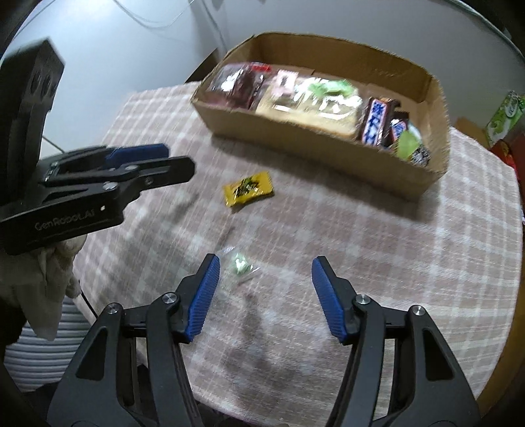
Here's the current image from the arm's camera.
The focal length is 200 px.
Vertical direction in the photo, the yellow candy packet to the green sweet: down.
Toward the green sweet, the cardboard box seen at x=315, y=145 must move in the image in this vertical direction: down.
